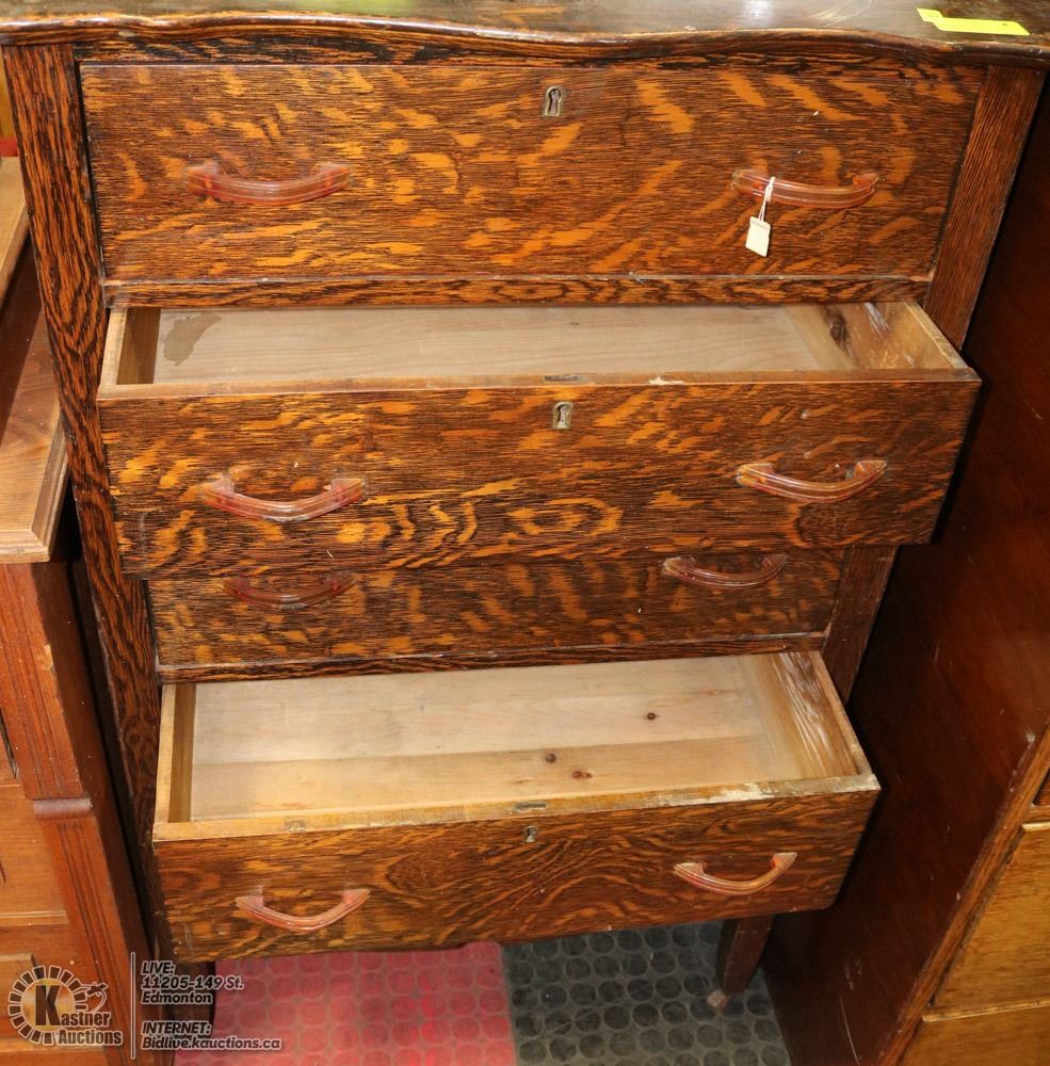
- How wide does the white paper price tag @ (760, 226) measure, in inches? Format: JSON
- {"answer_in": 0.8}
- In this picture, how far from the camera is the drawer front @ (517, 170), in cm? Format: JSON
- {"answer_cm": 153.1}
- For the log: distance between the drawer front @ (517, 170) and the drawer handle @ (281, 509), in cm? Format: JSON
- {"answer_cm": 33.8}
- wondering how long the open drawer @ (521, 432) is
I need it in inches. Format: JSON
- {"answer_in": 28.6}
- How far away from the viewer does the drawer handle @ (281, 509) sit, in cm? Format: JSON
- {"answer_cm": 156.5}
